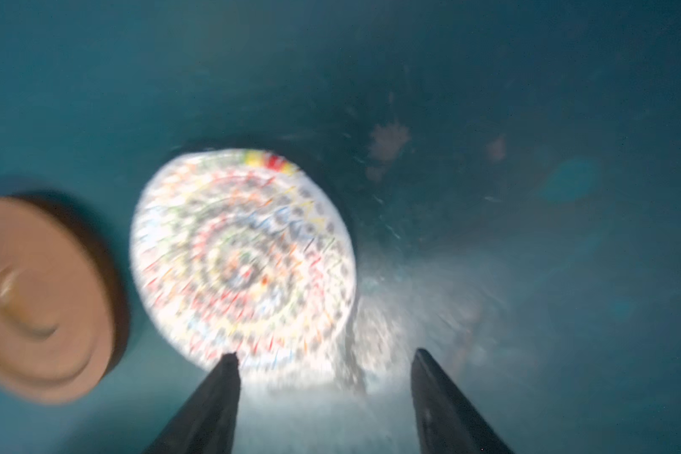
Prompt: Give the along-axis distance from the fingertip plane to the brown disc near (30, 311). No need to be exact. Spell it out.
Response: two inches

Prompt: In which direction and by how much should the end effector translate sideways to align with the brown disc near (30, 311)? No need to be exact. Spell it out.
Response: left: six inches

